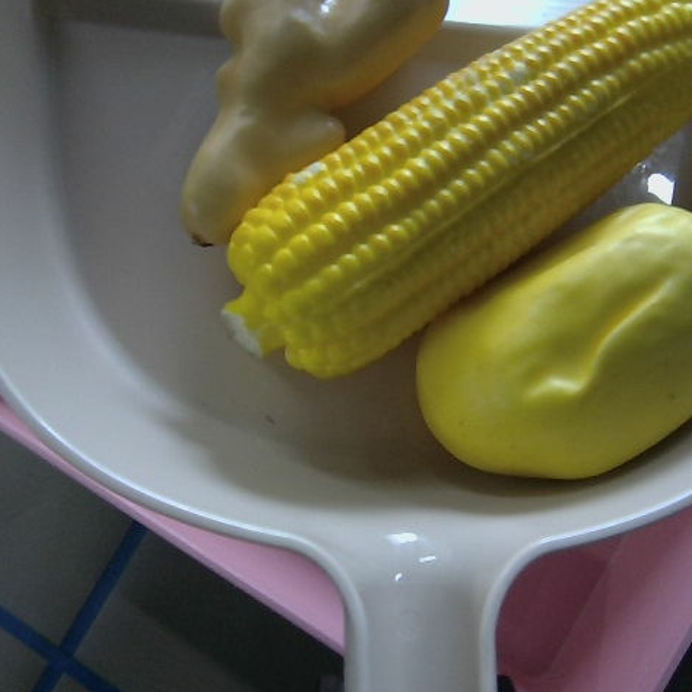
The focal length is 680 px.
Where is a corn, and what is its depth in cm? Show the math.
Pixel: (375, 237)
Edge pixels: (442, 82), (548, 232)
Size in pixels = sqrt((548 - 442)^2 + (232 - 82)^2) = 184 px
True size ≈ 4.7 cm
Distance from the camera = focal length * true size / size in pixels = 680 * 4.7 / 184 = 17.4 cm
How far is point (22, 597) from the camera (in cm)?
39.0
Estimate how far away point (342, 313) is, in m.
0.163
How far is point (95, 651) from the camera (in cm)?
38.1
